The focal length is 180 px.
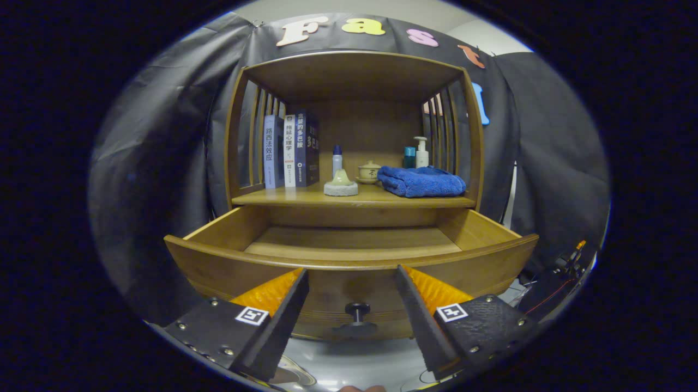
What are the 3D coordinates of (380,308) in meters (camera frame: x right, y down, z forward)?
(0.028, 0.123, 0.150)

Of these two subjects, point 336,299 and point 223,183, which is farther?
point 223,183

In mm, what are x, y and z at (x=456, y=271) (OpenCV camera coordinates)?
(104, 79, 145)

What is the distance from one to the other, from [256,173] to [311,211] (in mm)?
200

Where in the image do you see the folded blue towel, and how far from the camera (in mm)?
(421, 181), 340 mm

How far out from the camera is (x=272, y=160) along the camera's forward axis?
46.0cm

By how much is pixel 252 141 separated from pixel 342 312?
1.537 ft

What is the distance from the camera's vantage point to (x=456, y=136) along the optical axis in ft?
1.245

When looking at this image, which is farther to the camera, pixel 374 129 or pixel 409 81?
pixel 374 129

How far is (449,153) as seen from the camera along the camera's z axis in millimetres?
435

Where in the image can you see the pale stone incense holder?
[341,185]

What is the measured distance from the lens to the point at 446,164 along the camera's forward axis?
1.479 ft

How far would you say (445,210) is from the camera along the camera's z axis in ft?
1.383

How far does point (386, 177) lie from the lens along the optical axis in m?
0.428

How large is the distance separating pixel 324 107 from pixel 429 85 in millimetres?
394

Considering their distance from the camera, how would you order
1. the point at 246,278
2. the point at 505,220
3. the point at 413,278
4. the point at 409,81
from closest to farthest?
1. the point at 413,278
2. the point at 246,278
3. the point at 409,81
4. the point at 505,220

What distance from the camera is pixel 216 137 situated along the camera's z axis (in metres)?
0.495

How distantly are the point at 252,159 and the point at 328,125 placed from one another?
33.3cm

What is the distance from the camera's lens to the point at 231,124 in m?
0.280

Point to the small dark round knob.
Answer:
(356, 312)
